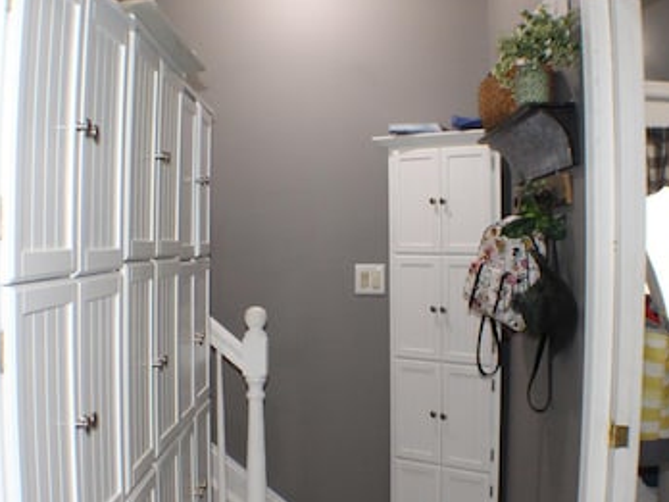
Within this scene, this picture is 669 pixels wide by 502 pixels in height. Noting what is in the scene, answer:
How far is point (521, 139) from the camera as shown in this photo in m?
2.04

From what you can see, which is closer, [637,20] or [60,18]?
[60,18]

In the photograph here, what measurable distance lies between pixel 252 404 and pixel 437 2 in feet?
6.69

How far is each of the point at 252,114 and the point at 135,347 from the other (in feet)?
5.85

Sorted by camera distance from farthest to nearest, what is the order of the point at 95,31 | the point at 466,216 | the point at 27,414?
the point at 466,216, the point at 95,31, the point at 27,414

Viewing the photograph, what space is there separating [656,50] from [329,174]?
5.17 feet

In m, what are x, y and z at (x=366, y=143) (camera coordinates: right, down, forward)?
(0.15, -0.50, 2.99)

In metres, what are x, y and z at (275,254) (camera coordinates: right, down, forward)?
(-0.28, 0.03, 2.99)

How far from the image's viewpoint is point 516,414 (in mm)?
2495

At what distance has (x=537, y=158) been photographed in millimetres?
2021

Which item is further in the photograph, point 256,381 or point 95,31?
point 256,381

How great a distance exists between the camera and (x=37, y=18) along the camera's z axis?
1.02 metres

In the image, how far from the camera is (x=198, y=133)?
212 centimetres

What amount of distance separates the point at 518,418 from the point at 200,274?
140 cm

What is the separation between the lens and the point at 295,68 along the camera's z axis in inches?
118

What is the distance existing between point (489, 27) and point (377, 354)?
5.23 ft

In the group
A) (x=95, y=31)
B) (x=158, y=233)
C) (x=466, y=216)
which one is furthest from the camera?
(x=466, y=216)

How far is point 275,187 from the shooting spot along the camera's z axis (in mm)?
2999

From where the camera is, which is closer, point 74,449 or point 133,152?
point 74,449

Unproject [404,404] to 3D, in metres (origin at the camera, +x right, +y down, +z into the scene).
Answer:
(0.31, 0.69, 2.71)

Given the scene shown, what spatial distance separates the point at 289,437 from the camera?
2.97 metres

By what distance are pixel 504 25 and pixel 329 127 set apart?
2.85 feet

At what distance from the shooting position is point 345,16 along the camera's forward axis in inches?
119
